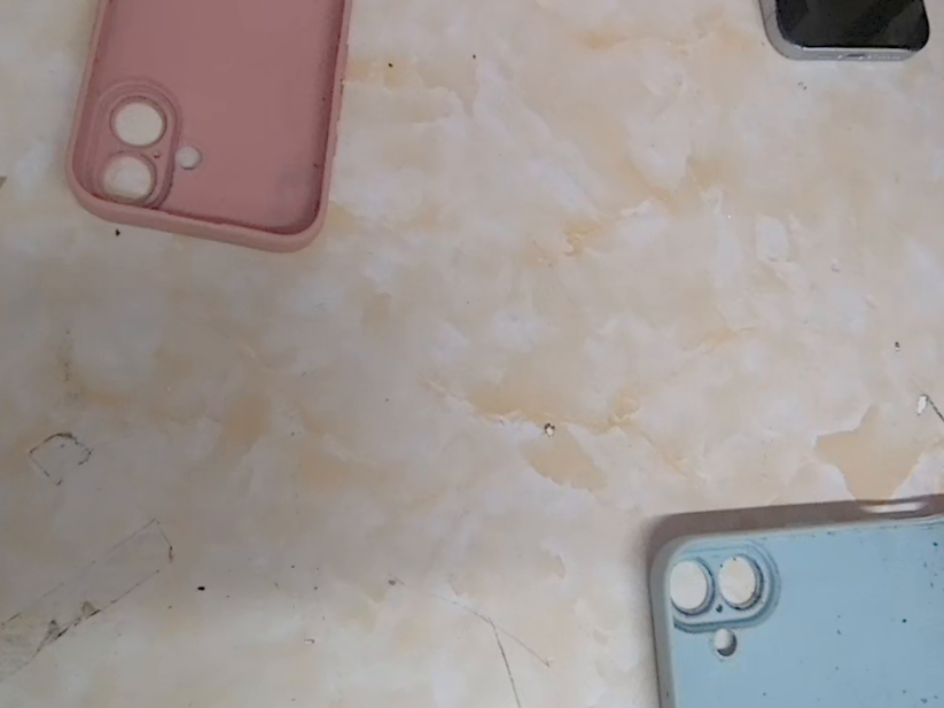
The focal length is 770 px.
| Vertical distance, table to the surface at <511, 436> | 0.0 cm. |
